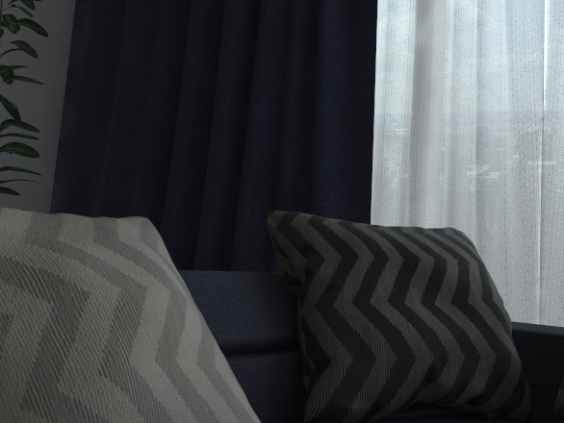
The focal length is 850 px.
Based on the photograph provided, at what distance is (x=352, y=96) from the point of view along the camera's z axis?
3.08m

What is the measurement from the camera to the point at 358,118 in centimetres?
306

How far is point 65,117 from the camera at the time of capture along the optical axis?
3.89 meters

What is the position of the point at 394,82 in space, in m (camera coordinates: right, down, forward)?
(0.41, -0.47, 3.05)

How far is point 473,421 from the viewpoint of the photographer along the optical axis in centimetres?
191

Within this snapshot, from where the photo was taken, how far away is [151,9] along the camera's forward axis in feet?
12.1

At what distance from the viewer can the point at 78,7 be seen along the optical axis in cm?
392

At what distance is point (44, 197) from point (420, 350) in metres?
2.47

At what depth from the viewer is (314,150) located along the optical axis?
3.11 metres

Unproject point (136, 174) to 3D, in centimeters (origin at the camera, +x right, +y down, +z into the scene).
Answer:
(-61, -16, 363)

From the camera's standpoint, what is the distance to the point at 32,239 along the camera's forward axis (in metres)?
1.18

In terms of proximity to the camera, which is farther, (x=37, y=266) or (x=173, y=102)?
(x=173, y=102)

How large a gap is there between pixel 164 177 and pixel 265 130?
0.56 meters

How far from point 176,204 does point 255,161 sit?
0.41m

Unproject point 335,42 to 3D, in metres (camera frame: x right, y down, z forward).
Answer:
(0.20, -0.63, 3.11)

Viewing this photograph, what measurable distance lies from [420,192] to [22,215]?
6.25 feet

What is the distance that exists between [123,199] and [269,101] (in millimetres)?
830

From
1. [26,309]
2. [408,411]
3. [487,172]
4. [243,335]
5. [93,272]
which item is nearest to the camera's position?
[26,309]

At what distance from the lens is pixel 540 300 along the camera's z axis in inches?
106

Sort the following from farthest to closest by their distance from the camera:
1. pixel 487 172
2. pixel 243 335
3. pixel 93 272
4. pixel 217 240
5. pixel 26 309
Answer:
pixel 217 240
pixel 487 172
pixel 243 335
pixel 93 272
pixel 26 309

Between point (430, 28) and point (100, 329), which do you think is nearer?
point (100, 329)

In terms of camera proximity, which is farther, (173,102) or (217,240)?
(173,102)

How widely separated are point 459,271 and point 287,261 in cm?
40
